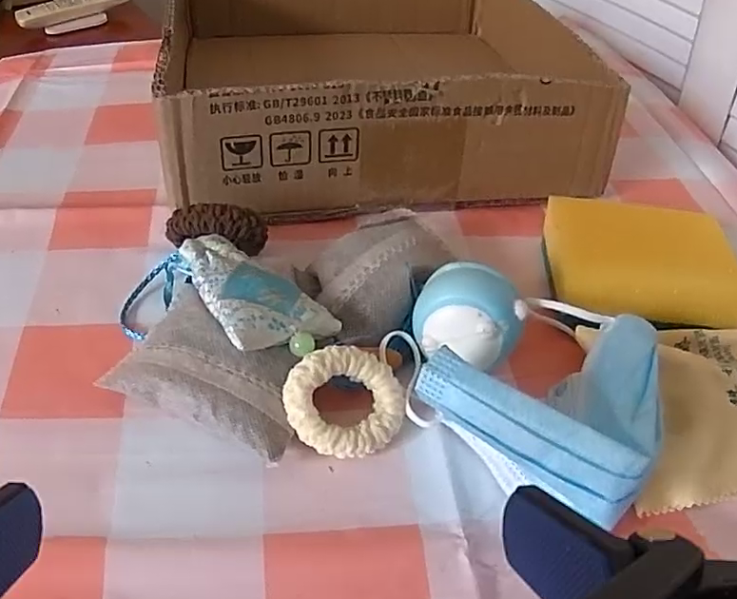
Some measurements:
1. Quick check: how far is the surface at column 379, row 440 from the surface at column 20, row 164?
From the surface at column 379, row 440 to the surface at column 20, row 164 it is 29.7 centimeters.
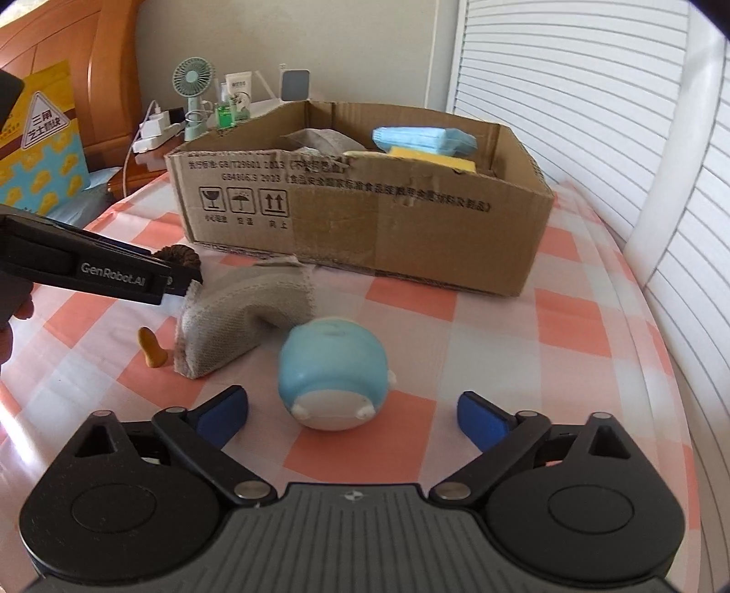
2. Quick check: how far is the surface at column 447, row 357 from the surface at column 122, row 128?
From the surface at column 447, row 357 to the surface at column 122, row 128 it is 88.2 centimeters.
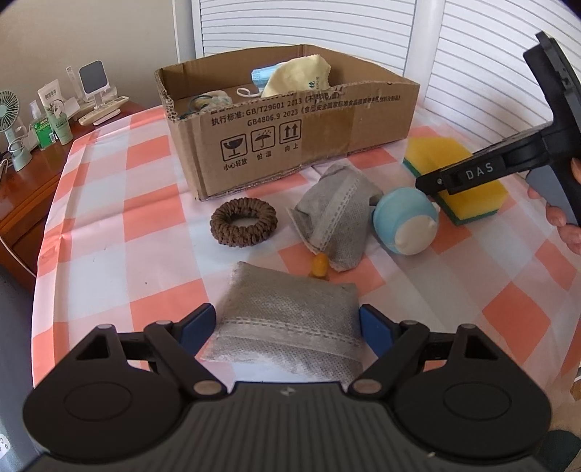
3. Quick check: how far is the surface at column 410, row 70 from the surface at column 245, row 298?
From the surface at column 410, row 70 to the surface at column 245, row 298 it is 48.8 centimeters.
